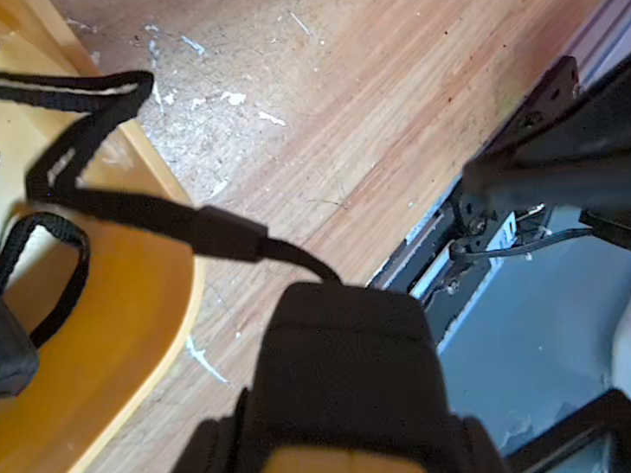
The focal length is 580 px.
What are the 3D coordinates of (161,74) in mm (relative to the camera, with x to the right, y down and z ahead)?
(-72, -72, 266)

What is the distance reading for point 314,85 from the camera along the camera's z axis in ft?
1.087

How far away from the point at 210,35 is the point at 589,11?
437 millimetres

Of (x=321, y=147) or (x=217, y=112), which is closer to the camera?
(x=217, y=112)

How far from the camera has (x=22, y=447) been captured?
237 mm

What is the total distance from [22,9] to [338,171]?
22.4 centimetres

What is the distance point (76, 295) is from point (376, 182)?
205mm

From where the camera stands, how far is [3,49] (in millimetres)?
206

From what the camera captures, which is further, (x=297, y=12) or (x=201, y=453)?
(x=297, y=12)

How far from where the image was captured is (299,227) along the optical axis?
36.0cm

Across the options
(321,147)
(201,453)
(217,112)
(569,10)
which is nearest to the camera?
(201,453)

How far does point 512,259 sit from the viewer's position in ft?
1.858

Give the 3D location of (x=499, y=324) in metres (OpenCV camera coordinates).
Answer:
(0.180, 0.075, 0.586)

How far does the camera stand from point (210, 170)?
303 mm

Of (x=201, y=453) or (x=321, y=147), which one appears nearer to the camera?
(x=201, y=453)

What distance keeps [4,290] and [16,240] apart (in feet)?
0.075

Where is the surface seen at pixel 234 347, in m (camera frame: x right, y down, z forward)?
(-0.047, 0.057, 0.355)

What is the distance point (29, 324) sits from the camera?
26.2cm

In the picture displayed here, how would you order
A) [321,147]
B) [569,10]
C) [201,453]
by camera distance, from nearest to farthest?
[201,453], [321,147], [569,10]

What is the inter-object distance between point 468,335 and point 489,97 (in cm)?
20.6

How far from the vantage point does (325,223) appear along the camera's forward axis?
376 millimetres

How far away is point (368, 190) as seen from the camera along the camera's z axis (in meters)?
0.394
